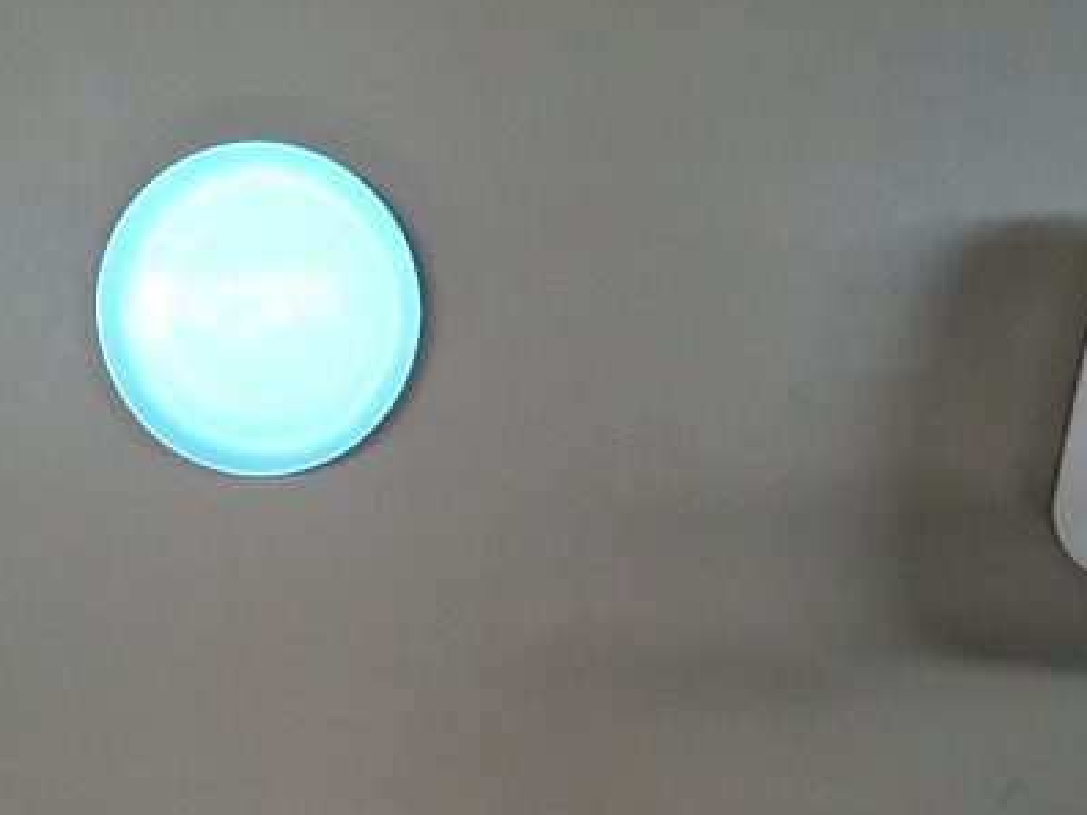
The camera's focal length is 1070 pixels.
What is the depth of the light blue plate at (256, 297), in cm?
59.8
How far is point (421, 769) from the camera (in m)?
0.669
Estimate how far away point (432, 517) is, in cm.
63.9
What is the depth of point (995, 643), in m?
0.638
